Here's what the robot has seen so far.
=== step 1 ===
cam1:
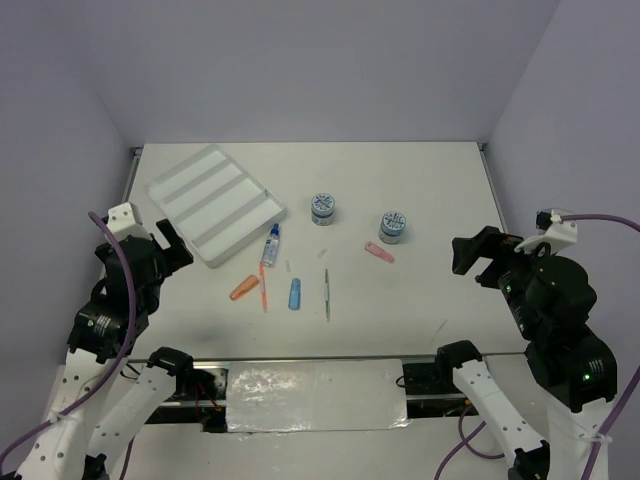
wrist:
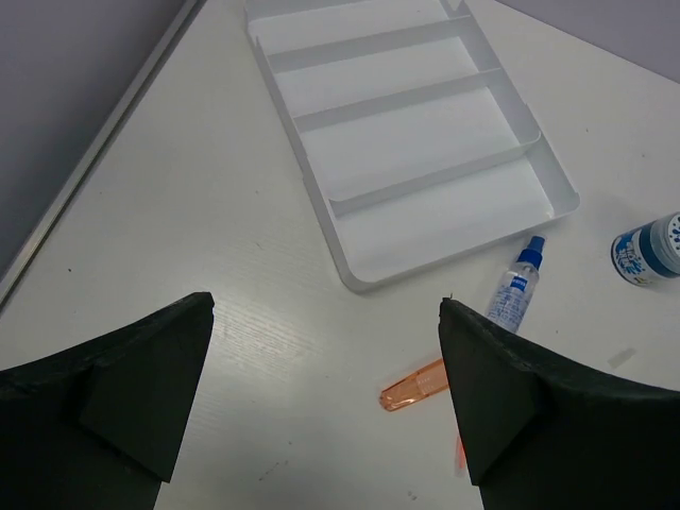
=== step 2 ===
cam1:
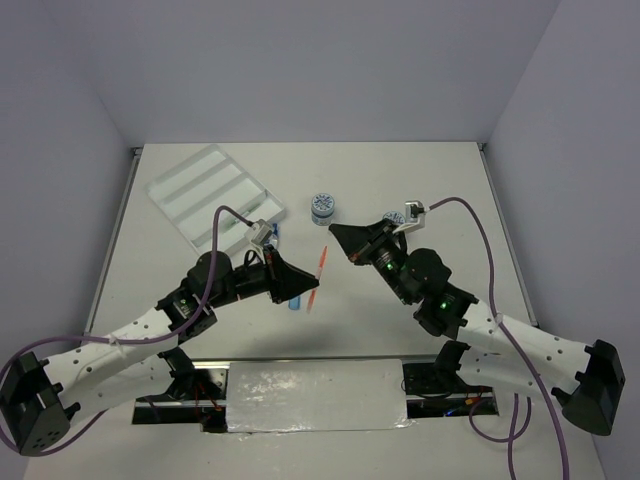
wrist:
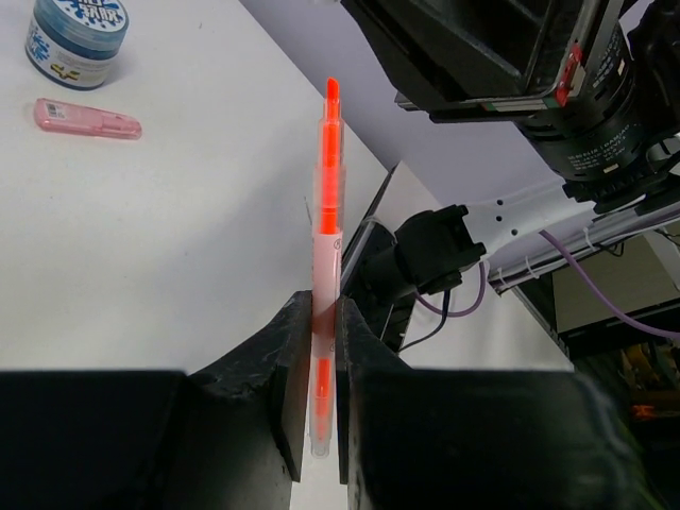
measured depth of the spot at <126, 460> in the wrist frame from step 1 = 4 inches.
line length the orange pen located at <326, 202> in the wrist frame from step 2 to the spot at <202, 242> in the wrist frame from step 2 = 12 inches.
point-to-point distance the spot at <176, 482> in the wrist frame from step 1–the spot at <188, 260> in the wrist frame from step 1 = 7 inches.
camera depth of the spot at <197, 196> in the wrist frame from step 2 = 17 inches.
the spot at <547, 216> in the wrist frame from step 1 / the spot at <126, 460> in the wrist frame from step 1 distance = 19 inches.
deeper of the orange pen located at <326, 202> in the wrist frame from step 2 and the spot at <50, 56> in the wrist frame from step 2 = The spot at <50, 56> in the wrist frame from step 2.
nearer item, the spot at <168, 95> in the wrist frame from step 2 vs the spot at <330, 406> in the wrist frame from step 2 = The spot at <330, 406> in the wrist frame from step 2.
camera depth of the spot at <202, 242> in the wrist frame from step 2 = 16 inches.
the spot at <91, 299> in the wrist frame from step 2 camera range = 12 inches.
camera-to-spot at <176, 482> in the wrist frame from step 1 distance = 13 inches.
